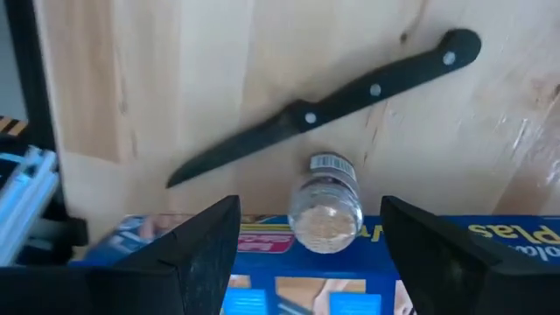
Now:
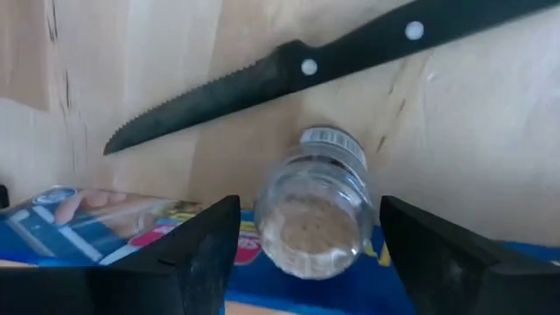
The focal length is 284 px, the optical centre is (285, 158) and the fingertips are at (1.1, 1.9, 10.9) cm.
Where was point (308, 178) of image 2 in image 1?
[319, 193]
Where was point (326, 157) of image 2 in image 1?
[329, 178]
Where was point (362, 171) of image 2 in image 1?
[352, 182]
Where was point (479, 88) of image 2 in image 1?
[423, 118]
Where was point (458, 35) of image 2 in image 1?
[403, 89]
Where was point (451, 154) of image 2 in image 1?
[412, 161]
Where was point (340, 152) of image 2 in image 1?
[337, 173]
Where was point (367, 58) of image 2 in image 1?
[347, 108]
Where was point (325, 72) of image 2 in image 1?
[321, 119]
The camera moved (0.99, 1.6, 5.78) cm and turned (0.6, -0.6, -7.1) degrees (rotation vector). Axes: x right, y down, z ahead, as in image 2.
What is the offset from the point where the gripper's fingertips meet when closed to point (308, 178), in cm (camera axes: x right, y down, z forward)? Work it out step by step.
Same point in image 1: (319, 193)
Lens distortion: small
Without the rotation = (319, 193) rotated by (-0.6, 0.6, 7.1) degrees = (317, 200)
Parallax in y = 200 - 178 = 22 px
Pixels from centre = 200 - 158 = 42 px
Depth = (focal length * move down - pixels from centre * move ahead) / parallax = (284 * 1.6 - 42 * 5.78) / 22 = (454.4 - 242.76) / 22 = 211.64 / 22 = 9.6 cm
Right of the camera = (x - centre x) * depth / focal length = (308 - 285) * 9.6 / 284 = 0.8 cm
Down from the camera = (y - centre y) * depth / focal length = (178 - 158) * 9.6 / 284 = 0.7 cm
Offset = (right, down, depth) - fingertips = (0.8, 0.7, 9.6) - (1.1, 1.9, 10.9) = (-0.3, -1.2, -1.3) cm
Is that point where the fingertips would close? maybe
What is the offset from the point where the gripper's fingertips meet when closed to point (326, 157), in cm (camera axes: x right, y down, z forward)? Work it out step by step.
Same point in image 1: (329, 178)
Lens distortion: small
Without the rotation = (329, 178) rotated by (-0.6, 0.6, 7.1) degrees = (329, 187)
Parallax in y = 187 - 157 = 30 px
Pixels from centre = 187 - 158 = 29 px
Depth = (focal length * move down - pixels from centre * move ahead) / parallax = (284 * 1.6 - 29 * 5.78) / 30 = (454.4 - 167.62) / 30 = 286.78 / 30 = 9.6 cm
Right of the camera = (x - centre x) * depth / focal length = (326 - 285) * 9.6 / 284 = 1.4 cm
Down from the camera = (y - centre y) * depth / focal length = (157 - 158) * 9.6 / 284 = 0.0 cm
Offset = (right, down, depth) - fingertips = (1.4, 0.0, 9.6) - (1.1, 1.9, 10.9) = (0.3, -1.9, -1.3) cm
Is that point where the fingertips would close? no
